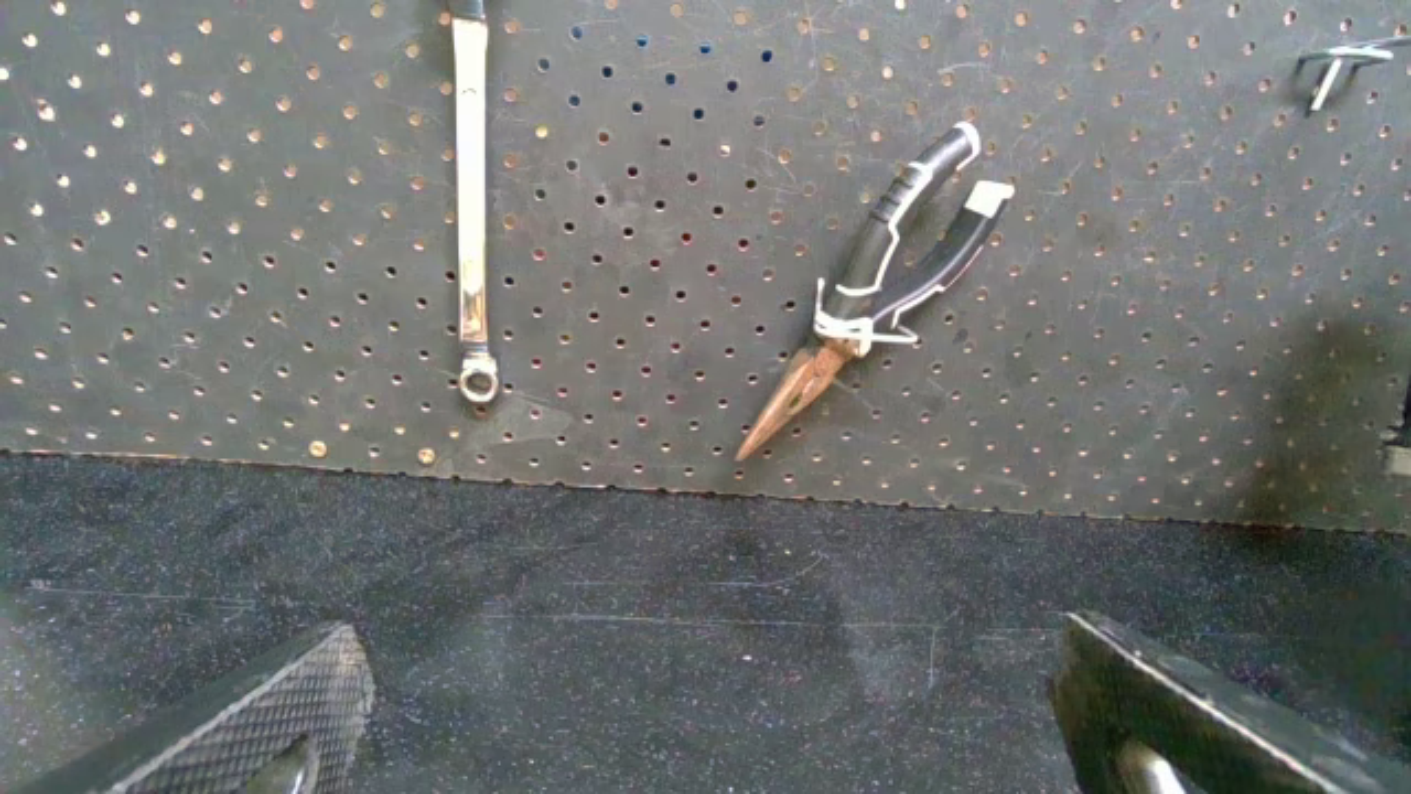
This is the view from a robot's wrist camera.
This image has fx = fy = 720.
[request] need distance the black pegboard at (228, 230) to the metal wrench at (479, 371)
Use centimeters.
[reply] 12.2 cm
